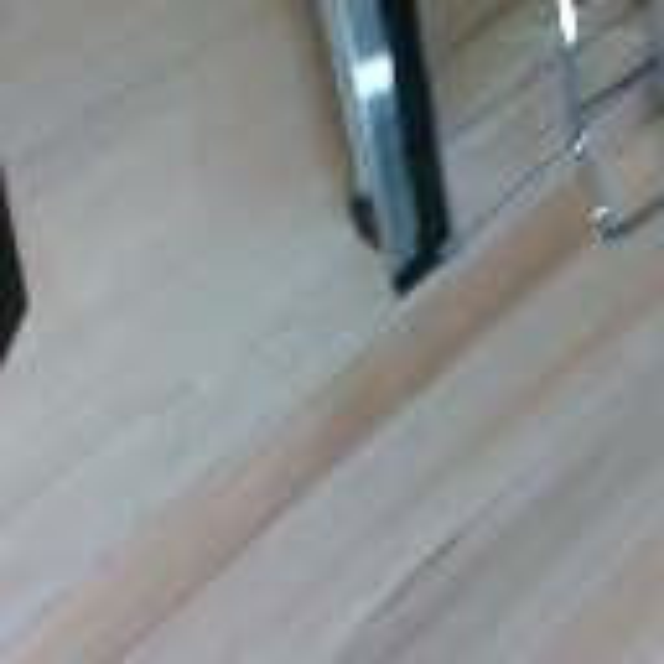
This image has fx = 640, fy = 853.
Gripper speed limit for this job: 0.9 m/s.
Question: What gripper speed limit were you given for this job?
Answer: 0.9 m/s

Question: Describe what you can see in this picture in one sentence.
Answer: A blurry close view of a pale, striped surface with a black-and-silver bar-shaped object near the top, a bent shiny metal wire piece at the upper right, and a dark shape at the left edge.

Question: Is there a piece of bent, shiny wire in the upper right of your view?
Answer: Yes, there is.

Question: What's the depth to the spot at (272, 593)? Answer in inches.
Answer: Approximately 11.8 inches.

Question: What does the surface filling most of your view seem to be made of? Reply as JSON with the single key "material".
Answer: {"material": "wood"}

